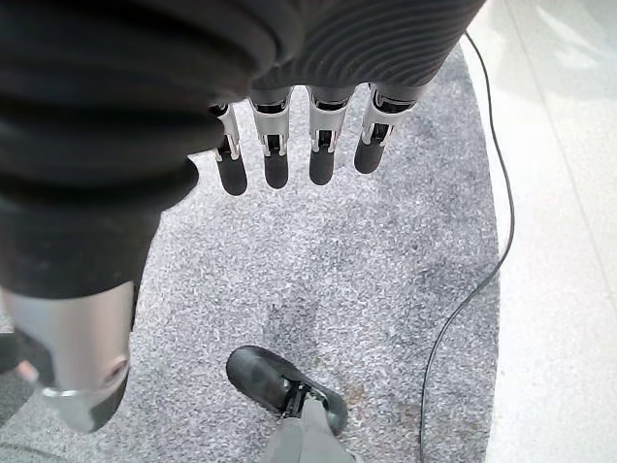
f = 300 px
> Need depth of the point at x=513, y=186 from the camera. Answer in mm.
About 632 millimetres.
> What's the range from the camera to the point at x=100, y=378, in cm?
About 6.0 centimetres.
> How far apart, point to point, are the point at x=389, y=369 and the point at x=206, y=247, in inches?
Looks like 14.5 inches.
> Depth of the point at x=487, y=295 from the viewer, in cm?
Maybe 53.6 centimetres.
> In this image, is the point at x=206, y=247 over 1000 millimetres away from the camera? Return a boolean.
False
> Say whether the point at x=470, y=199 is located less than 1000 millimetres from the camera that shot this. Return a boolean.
True
